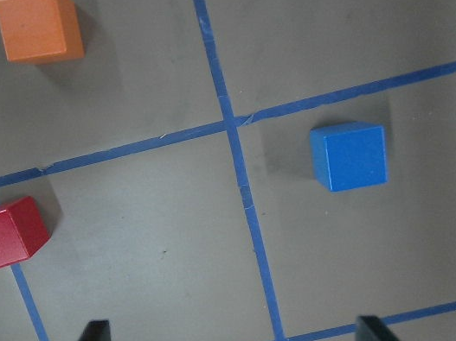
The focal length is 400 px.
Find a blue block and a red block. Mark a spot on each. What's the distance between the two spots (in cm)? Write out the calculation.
Blue block: pixel (348, 149), depth ≈ 33.1 cm
Red block: pixel (3, 236), depth ≈ 35.5 cm
Gap across the image ≈ 30.6 cm
Depth gap = 35.5 - 33.1 = 2.4 cm
Straight-line distance = sqrt(gap across the image^2 + depth gap^2) = sqrt(30.6^2 + 2.4^2) = 30.7 cm
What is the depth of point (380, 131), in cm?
32.7
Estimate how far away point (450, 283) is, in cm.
40.9
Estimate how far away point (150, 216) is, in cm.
39.9
